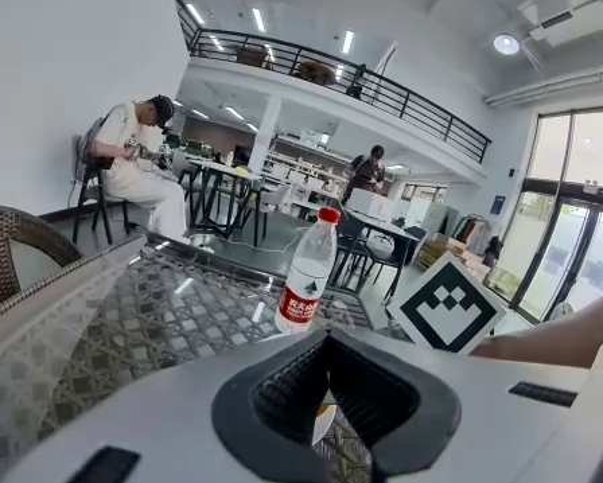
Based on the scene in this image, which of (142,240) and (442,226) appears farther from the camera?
(442,226)

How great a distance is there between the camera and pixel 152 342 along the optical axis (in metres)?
0.24

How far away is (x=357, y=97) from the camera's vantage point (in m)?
3.67

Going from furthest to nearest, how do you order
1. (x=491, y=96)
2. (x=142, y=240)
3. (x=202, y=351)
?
(x=491, y=96), (x=142, y=240), (x=202, y=351)

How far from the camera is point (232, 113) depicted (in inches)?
224.89

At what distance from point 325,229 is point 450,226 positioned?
5.36 meters

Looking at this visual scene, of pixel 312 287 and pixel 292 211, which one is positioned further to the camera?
pixel 292 211

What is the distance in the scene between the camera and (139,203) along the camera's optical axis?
120.7 centimetres

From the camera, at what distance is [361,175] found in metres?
2.43

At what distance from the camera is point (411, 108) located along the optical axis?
3.48 meters

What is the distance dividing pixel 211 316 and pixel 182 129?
9136 mm

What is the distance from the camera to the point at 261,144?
12.144 ft

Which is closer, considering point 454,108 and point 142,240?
point 142,240

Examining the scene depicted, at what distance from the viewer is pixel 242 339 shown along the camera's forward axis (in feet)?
1.03

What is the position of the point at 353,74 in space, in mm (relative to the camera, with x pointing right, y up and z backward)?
(1012, 3504, -3412)

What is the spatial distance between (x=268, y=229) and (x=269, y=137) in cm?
196.1

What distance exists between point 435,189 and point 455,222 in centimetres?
179.7

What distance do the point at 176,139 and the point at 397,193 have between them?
789.0cm

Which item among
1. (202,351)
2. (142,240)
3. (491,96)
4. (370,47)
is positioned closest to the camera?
(202,351)

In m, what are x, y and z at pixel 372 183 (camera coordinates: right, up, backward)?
(0.895, 0.742, -2.432)

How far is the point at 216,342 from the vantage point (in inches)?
11.34

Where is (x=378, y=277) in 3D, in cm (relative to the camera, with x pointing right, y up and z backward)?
(100.5, -48.5, -252.4)

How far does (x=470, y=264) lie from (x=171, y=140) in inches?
343.53
